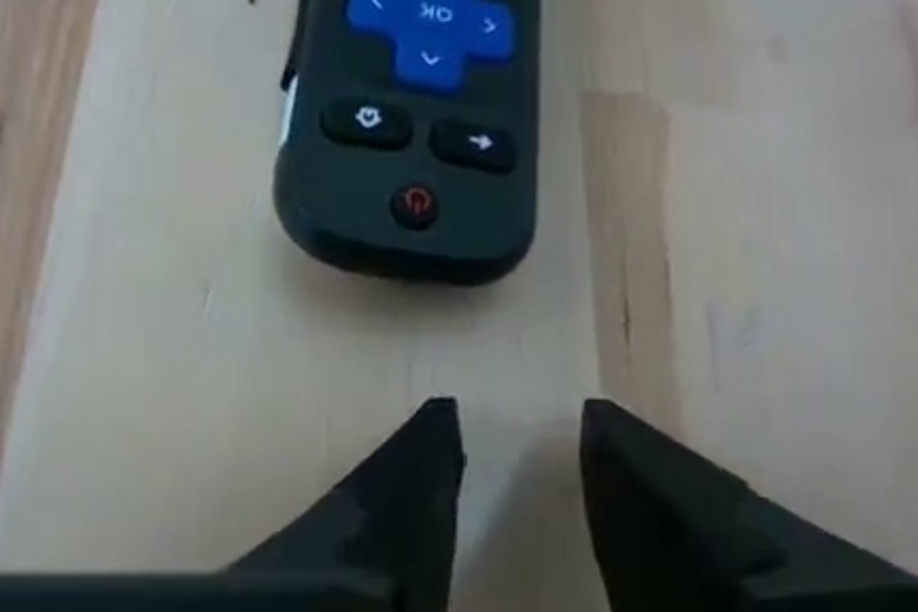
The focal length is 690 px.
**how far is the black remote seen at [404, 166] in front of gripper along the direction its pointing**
0.006 m

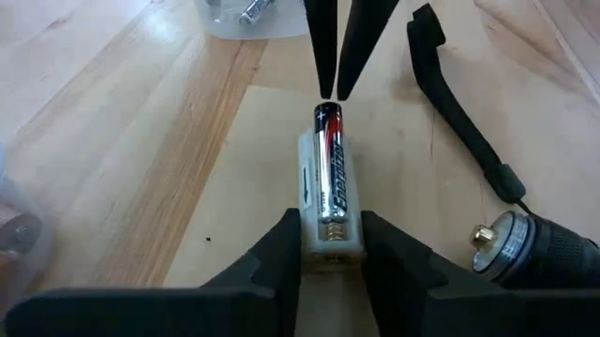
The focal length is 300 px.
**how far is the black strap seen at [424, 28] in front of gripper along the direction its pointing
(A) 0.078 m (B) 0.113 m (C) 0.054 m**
(A)

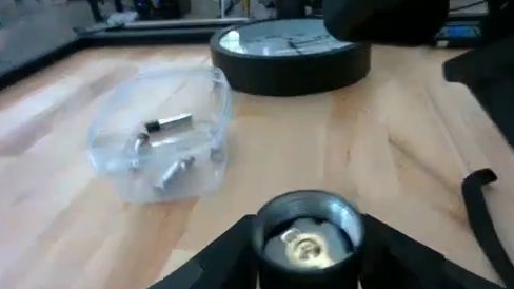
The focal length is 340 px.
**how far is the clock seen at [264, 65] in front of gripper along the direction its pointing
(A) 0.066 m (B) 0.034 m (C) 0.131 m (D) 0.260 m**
(D)

